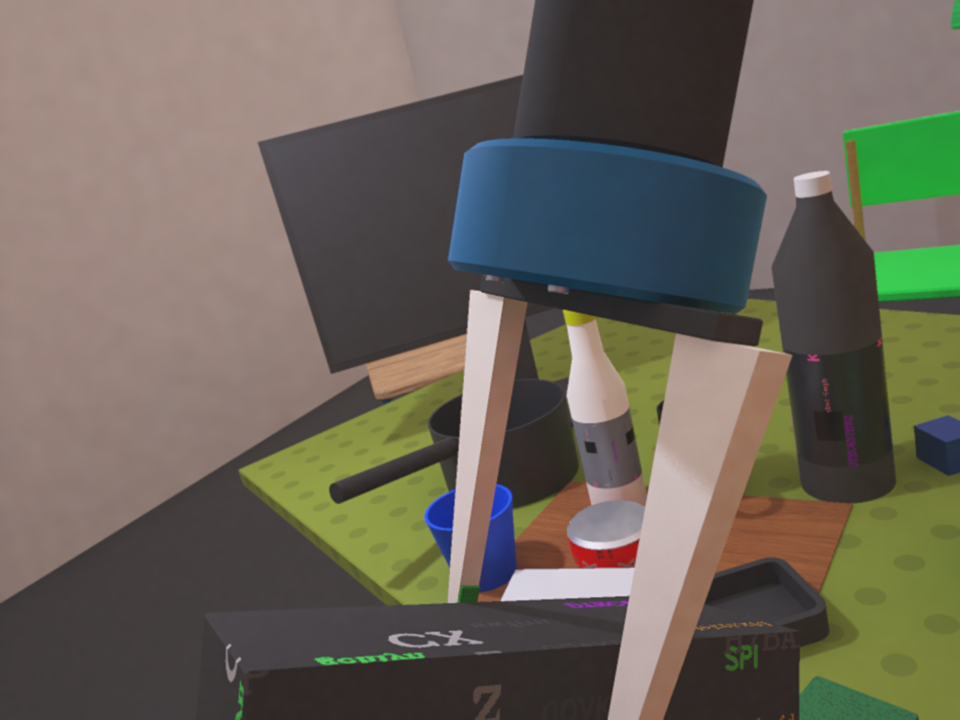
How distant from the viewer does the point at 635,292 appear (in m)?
0.18

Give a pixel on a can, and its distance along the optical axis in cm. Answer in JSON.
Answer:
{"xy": [606, 535], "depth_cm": 76.3}

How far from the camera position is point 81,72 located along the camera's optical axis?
3.05 meters

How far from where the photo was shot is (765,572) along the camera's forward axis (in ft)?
2.25

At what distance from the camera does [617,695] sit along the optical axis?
18.5 cm

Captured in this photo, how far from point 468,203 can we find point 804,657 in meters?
0.55

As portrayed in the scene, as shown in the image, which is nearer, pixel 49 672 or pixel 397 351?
pixel 397 351

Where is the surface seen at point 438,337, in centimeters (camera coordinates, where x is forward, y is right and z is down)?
(112.3, -5.7, -3.1)

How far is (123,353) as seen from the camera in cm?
316.0

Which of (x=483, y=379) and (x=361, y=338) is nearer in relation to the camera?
(x=483, y=379)

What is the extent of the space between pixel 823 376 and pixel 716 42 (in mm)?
624

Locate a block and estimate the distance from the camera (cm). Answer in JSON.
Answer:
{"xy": [939, 444], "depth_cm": 78.5}

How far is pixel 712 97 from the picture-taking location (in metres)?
0.19

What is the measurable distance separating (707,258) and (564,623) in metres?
0.12

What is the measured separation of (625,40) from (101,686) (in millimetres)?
2414

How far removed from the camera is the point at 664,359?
4.173 ft

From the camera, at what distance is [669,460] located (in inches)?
6.91

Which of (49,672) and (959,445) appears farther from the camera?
(49,672)

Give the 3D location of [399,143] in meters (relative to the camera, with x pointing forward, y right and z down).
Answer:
(1.047, -0.104, -0.279)
